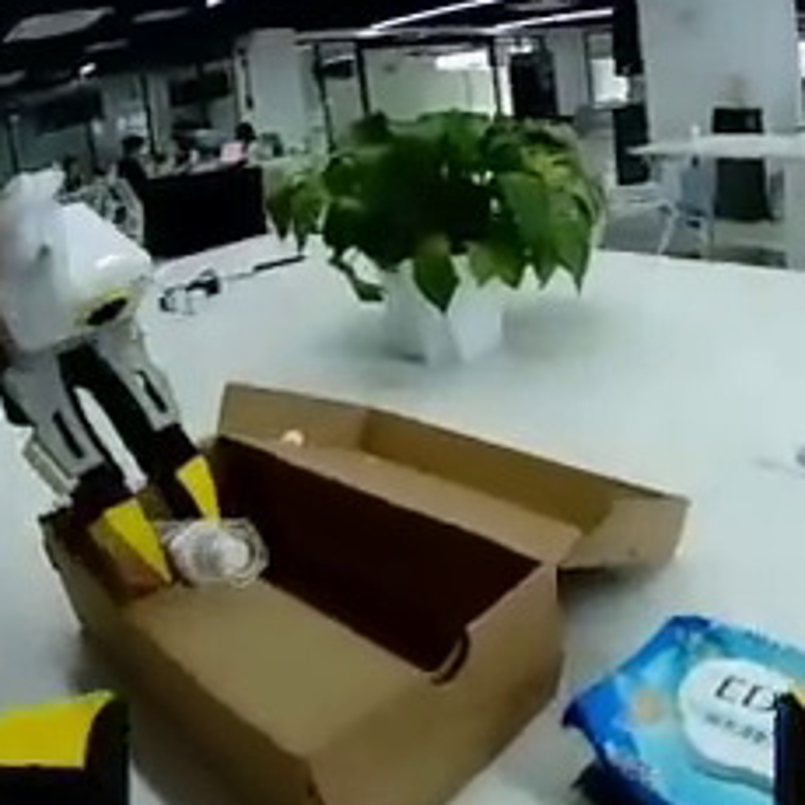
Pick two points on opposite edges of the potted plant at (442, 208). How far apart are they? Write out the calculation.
Real size ≈ 23.9 cm
Edge pixels: (371, 117), (504, 289)
Apparent size = √((504 - 371)² + (289 - 117)²) = 217 px
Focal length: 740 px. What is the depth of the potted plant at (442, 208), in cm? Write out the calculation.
Depth = focal length · real size / apparent size = 740 · 23.9 / 217 = 81.5 cm
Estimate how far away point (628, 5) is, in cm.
553.0
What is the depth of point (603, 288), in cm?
108.4
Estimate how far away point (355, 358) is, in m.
0.915
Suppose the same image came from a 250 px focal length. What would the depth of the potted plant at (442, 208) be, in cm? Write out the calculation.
Depth = focal length · real size / apparent size = 250 · 23.9 / 217 = 27.5 cm
